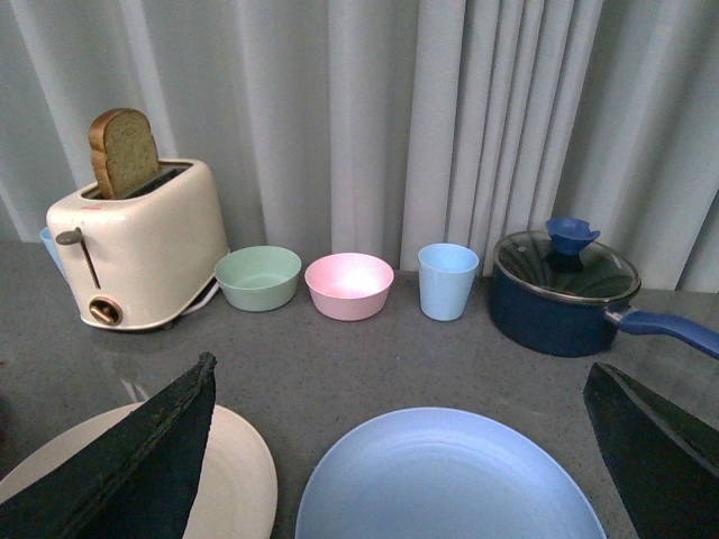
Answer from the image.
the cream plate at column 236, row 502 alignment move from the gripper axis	10.6 cm to the left / 26.3 cm down
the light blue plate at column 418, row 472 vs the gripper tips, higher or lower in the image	lower
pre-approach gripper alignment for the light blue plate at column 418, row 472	4.2 cm to the right / 27.2 cm down
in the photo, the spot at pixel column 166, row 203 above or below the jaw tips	above
